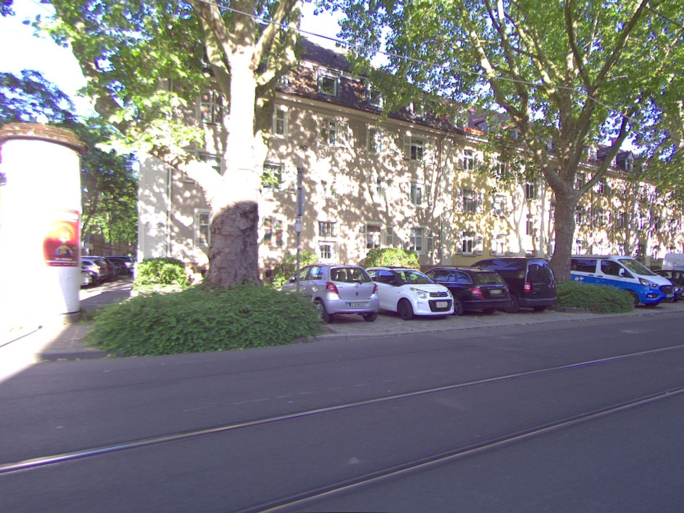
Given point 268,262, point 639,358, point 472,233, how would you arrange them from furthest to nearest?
point 472,233
point 268,262
point 639,358

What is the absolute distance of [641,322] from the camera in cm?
1139

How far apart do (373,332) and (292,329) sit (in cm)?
195

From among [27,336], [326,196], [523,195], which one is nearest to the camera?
[27,336]

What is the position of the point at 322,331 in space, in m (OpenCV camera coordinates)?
(-0.41, 1.54, 8.93)

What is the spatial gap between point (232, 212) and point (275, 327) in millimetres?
3111

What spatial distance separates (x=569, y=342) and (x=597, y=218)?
1455 inches

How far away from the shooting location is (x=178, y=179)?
2057cm

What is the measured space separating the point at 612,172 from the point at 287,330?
42.3m

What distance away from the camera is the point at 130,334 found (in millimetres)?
7330

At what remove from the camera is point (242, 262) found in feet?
33.1

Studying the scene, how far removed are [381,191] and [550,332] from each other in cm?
1808

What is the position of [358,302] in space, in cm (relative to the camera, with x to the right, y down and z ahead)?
(43, 113, 1079)

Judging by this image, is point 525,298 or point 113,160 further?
point 113,160

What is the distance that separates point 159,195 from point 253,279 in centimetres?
1231

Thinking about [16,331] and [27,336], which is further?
[16,331]

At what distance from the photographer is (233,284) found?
32.0 ft

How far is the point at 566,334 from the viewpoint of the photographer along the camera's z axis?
9196mm

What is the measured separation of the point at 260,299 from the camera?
9.11 m

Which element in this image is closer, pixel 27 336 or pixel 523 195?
pixel 27 336

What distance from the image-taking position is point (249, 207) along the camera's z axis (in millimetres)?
10103

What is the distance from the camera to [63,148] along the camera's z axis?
9333mm

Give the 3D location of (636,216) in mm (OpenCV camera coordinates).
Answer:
(30087, -3938, 42450)
